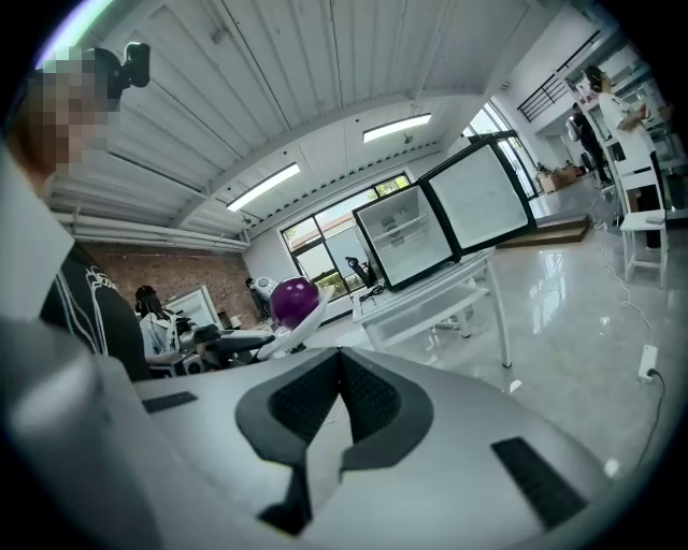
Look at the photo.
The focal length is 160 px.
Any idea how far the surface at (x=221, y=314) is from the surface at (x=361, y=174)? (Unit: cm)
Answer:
421.5 centimetres
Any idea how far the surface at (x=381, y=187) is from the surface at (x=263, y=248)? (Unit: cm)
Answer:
332.8 centimetres
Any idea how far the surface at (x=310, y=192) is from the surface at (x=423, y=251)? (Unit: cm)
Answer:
340.8 centimetres
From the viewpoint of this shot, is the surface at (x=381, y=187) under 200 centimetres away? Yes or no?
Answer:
no
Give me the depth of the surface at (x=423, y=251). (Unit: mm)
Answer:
1025 millimetres
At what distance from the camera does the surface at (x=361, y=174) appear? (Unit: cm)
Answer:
356.4 centimetres
